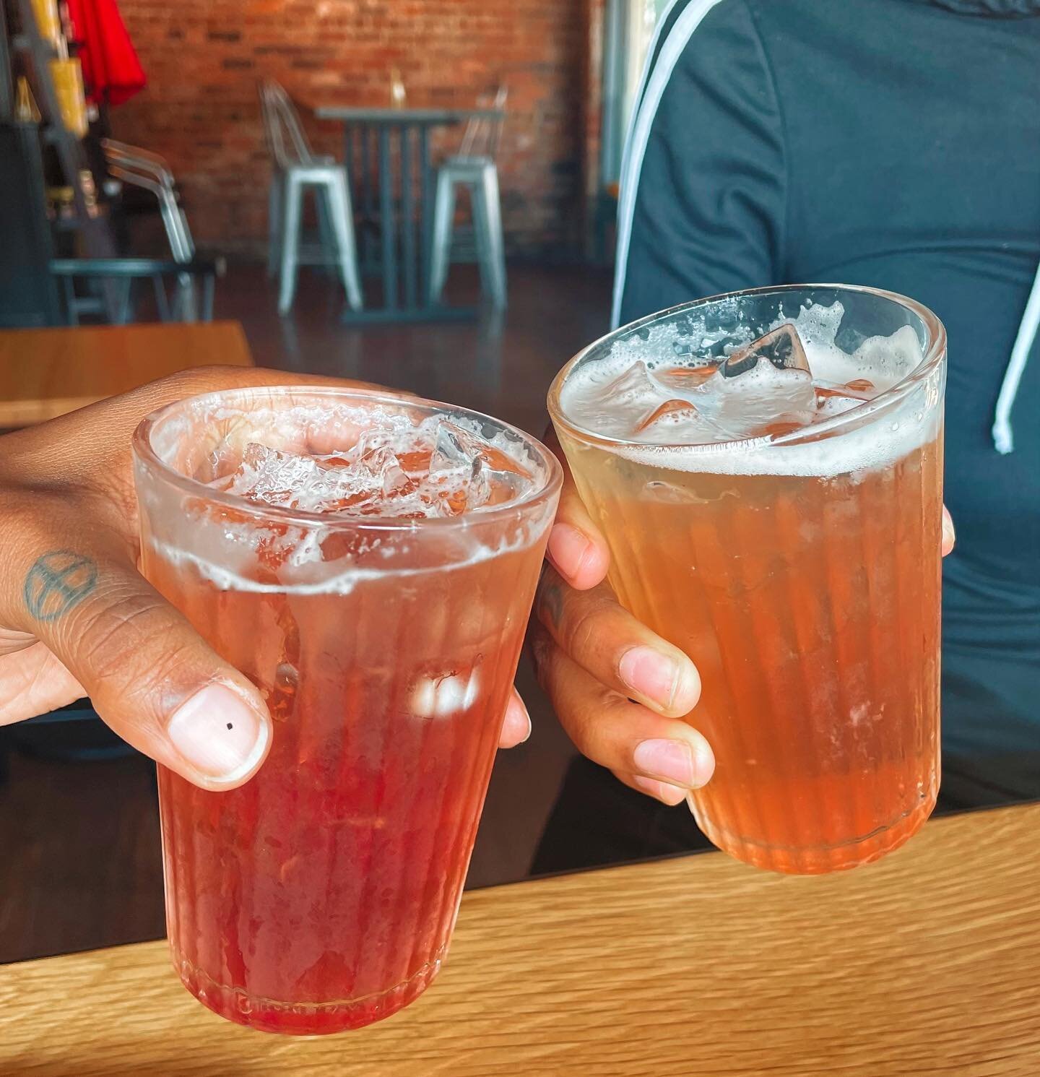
Q1. Any idea how wide the red beverage @ (340, 683) is?
A1. Approximately 79 millimetres.

Q2. Going by actual dimensions, which is the bigger object here, the glass rim @ (338, 519) or the red beverage @ (340, 683)?
A2. The red beverage comes out bigger.

Q3. What depth would a depth sensor at the camera report for the glass rim @ (338, 519)?
A3. Depth: 331 millimetres.

